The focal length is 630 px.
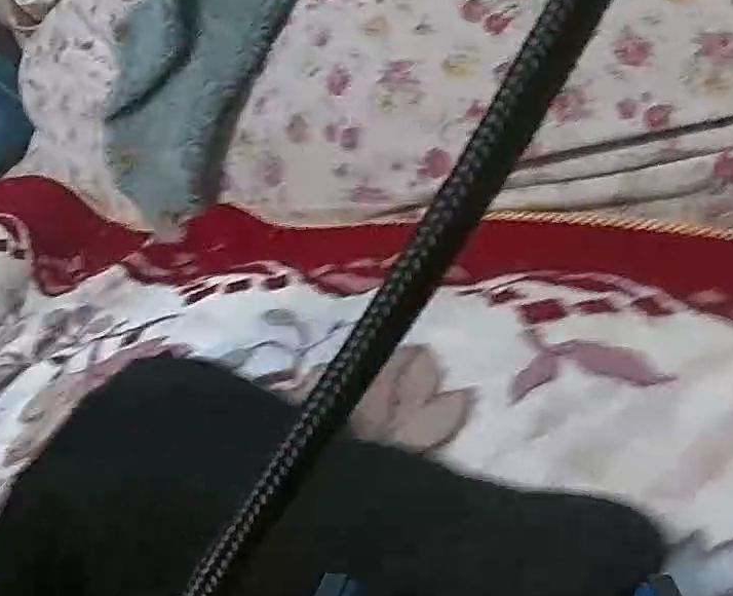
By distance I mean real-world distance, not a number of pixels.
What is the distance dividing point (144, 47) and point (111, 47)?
19.0 centimetres

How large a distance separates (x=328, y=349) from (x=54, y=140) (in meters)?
0.816

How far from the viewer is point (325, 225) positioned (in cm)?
58.2

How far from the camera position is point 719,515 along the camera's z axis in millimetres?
182

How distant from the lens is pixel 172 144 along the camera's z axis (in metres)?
0.657

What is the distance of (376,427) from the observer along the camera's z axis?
269 millimetres

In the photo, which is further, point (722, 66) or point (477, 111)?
point (477, 111)

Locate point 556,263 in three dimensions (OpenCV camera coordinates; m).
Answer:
(0.118, -0.024, 0.385)

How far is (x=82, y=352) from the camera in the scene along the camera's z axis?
45.2cm

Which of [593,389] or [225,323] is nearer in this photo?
[593,389]

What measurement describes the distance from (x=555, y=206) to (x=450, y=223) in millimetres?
407

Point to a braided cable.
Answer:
(462, 194)

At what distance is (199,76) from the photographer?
0.639 m

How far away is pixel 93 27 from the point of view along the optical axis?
836mm

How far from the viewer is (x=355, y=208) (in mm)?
556

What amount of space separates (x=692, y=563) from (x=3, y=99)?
1401mm

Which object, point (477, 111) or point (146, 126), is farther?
point (146, 126)

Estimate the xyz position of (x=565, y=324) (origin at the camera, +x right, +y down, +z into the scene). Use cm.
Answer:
(9.9, 1.2, 30.8)
